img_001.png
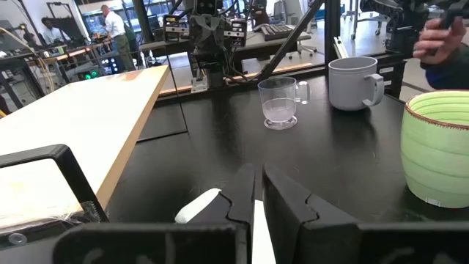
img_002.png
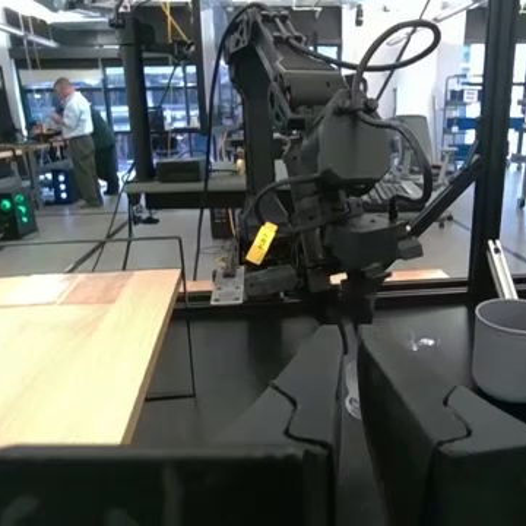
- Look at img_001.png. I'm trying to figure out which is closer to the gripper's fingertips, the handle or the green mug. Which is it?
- The green mug.
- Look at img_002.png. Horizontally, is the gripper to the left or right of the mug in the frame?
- Left.
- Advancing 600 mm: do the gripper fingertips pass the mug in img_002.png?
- Yes.
